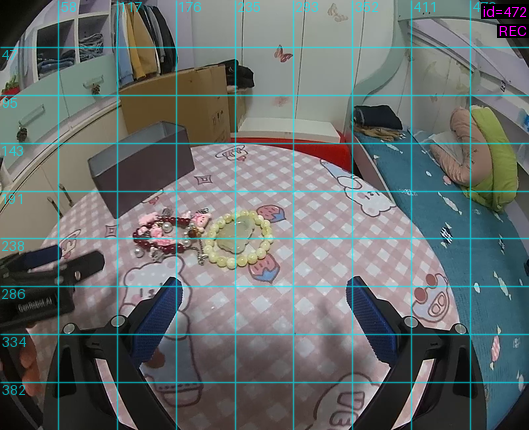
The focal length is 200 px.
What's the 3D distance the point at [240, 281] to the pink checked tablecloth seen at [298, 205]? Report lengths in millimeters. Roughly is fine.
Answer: 110 millimetres.
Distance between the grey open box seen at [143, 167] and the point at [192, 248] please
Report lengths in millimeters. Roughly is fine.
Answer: 134 millimetres.
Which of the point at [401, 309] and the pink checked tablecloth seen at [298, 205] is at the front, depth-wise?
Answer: The point at [401, 309].
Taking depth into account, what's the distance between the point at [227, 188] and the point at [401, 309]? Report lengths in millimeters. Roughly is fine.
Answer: 236 millimetres.
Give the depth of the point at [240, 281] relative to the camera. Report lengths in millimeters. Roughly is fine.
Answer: 166 millimetres.
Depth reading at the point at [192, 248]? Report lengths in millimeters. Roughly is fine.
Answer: 189 millimetres.
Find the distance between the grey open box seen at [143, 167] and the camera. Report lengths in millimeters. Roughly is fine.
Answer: 222 millimetres.
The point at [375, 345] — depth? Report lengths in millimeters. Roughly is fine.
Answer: 68 millimetres.
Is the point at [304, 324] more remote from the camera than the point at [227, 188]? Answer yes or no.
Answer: No.
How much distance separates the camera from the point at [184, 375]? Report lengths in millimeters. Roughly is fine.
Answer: 108 millimetres.
